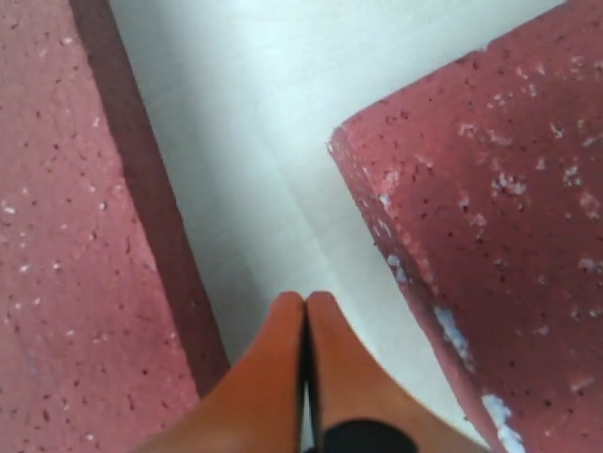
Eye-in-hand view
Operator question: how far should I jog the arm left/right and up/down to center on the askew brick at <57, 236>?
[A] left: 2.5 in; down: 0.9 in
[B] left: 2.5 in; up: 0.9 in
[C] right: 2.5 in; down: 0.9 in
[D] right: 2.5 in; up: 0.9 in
[B]
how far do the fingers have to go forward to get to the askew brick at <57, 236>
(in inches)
0.3 in
